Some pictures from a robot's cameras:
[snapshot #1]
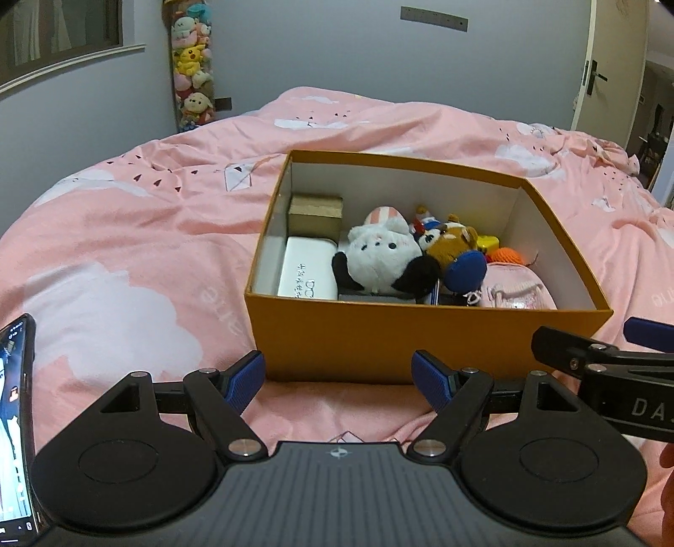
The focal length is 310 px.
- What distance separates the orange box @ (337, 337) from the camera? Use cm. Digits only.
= 21.0
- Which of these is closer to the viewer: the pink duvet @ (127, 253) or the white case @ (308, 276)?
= pink duvet
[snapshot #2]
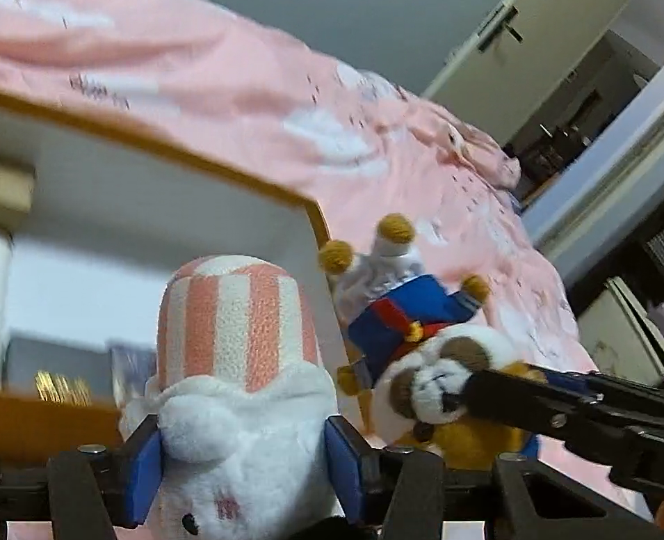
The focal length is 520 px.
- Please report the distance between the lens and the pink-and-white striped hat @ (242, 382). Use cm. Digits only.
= 13.7
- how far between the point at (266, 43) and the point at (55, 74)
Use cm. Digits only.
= 36.5
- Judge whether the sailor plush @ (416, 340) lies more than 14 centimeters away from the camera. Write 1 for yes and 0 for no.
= 1
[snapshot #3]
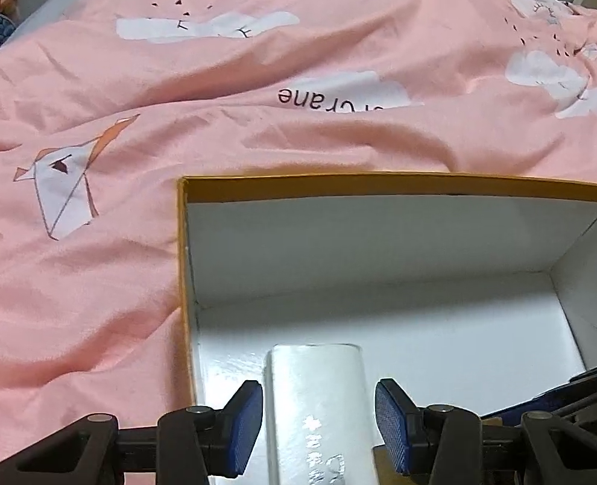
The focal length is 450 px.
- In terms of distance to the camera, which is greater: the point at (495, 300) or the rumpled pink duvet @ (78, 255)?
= point at (495, 300)
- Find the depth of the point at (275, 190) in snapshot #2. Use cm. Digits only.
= 43.7
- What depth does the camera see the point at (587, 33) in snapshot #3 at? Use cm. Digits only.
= 81.8
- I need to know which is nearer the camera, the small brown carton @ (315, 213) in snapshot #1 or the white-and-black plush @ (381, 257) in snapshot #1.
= white-and-black plush
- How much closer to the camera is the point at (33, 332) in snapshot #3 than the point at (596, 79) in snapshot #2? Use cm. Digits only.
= 407.9
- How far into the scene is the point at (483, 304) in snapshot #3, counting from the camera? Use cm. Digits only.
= 32.4
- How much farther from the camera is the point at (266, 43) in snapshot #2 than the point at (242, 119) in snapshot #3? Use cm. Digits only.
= 37.3
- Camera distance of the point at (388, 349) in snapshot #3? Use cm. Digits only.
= 29.3
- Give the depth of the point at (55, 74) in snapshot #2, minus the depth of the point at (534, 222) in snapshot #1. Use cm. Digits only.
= 18.3
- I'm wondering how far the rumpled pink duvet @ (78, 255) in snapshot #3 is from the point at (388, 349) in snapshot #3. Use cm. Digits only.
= 21.5
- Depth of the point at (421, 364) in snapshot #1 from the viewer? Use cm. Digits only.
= 12.5
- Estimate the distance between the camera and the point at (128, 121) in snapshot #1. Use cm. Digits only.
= 121.9
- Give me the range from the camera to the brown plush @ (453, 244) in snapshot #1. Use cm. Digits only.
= 29.3
